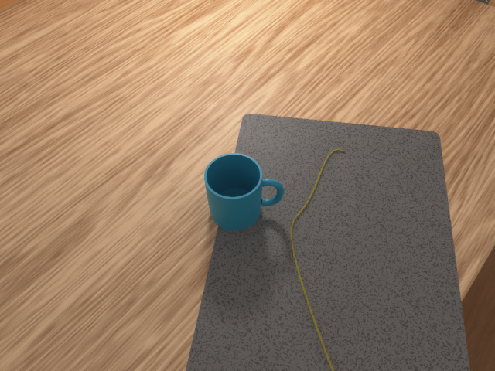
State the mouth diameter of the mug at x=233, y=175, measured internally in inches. 3in.
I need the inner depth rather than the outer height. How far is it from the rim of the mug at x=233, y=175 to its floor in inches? 3in.
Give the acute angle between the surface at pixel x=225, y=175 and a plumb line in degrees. 1°.
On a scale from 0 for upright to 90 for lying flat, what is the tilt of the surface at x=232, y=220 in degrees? 1°.
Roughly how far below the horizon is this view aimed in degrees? 53°.
